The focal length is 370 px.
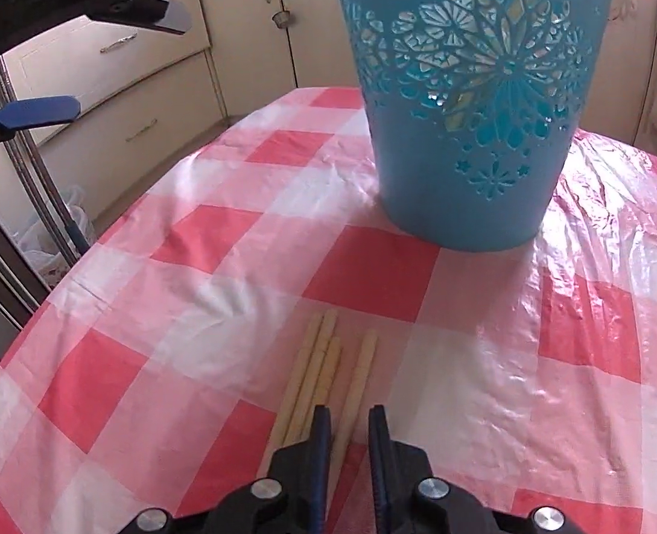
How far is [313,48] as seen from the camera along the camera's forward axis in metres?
1.092

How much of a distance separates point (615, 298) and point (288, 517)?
7.03 inches

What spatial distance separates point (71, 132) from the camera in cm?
85.8

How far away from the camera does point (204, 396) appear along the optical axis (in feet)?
0.464

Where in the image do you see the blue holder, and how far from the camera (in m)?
(471, 123), 0.133 m

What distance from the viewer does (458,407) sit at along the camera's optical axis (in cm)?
12.3

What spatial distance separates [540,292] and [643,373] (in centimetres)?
6.5

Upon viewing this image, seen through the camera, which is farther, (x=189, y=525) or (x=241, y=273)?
(x=241, y=273)

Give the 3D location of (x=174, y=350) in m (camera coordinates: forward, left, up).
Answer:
(0.161, 0.073, -0.037)

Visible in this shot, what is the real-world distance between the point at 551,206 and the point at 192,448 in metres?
0.236

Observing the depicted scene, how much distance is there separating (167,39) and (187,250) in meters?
1.242

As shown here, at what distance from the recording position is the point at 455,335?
0.482 feet

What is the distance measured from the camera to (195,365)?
0.153 meters

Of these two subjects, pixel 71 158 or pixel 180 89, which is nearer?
pixel 71 158

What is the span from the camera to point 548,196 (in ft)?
0.545

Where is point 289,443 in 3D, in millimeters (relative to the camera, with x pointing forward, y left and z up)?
(121, 15, -62)

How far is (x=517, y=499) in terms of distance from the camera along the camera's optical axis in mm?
94

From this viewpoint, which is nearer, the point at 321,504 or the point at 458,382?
the point at 321,504
